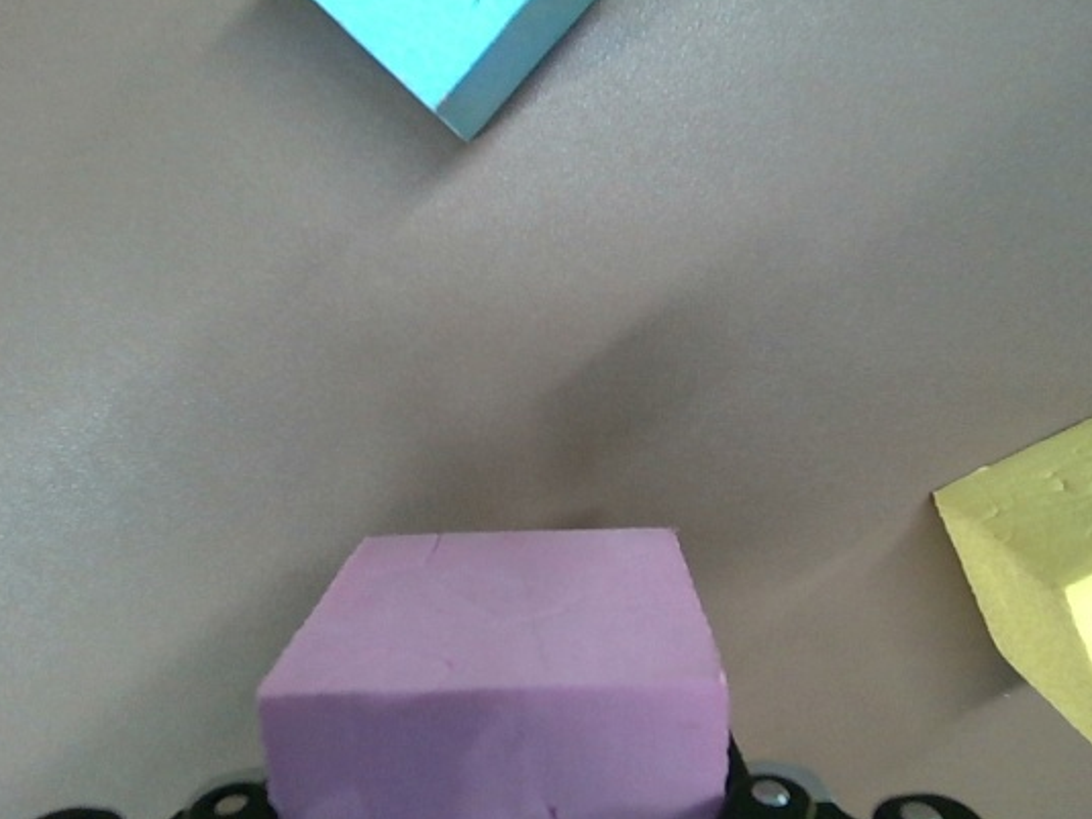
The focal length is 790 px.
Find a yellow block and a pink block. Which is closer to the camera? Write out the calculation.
Yellow block: pixel (1088, 536), depth ≈ 17.7 cm
Pink block: pixel (494, 709), depth ≈ 10.4 cm
Compare the depths: 10.4 < 17.7
Closer to the camera: pink block
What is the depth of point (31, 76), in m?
0.18
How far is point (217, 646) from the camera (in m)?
0.22
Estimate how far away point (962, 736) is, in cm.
24.1
